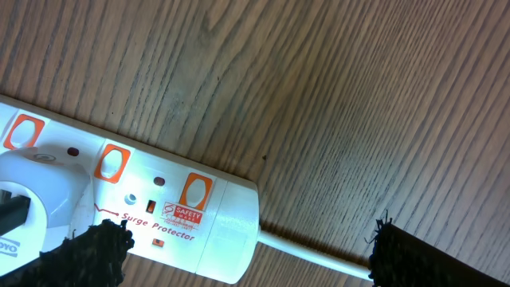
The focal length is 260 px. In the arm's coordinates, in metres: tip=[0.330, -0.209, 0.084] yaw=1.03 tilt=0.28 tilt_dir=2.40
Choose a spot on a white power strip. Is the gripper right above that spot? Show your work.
White power strip: pixel (188, 204)
Spot straight below the gripper: (246, 171)
Offset right in the picture ≈ -0.036 m
Offset up in the picture ≈ -0.014 m
Picture right, in the arm's axes = (cos(yaw), sin(yaw)) = (cos(1.03), sin(1.03)) = (0.515, 0.857)
Picture up, in the arm's axes = (-sin(yaw), cos(yaw)) = (-0.857, 0.515)
Move = offset right · picture right + offset up · picture up = -0.036 · (0.515, 0.857) + (-0.014) · (-0.857, 0.515) = (-0.007, -0.038) m
Goal = tip + move = (0.330, -0.209) + (-0.007, -0.038) = (0.323, -0.247) m
Length of the move = √((-0.007)² + (-0.038)²) = 0.039 m
Lined up (within 0.02 m)? 0.039 ≥ 0.02, so no
